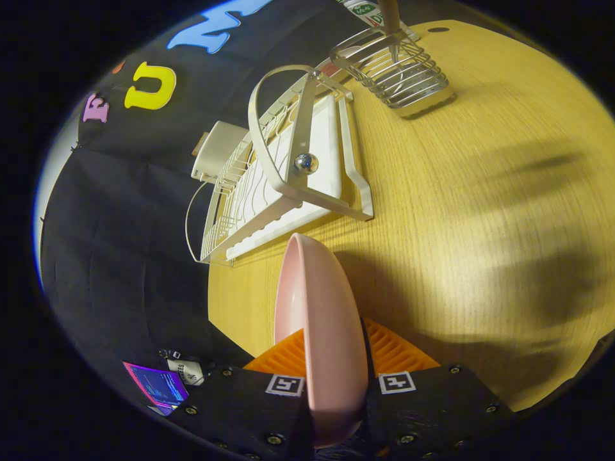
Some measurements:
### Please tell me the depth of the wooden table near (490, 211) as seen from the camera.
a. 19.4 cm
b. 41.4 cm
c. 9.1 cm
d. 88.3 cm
c. 9.1 cm

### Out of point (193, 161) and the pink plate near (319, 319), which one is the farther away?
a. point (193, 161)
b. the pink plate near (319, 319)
a. point (193, 161)

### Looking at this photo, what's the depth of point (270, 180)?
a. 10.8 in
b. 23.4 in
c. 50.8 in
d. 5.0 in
d. 5.0 in

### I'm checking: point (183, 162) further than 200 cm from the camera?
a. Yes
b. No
b. No

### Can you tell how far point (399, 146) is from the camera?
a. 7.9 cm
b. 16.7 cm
b. 16.7 cm

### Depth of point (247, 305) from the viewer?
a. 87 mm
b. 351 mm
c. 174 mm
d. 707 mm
b. 351 mm

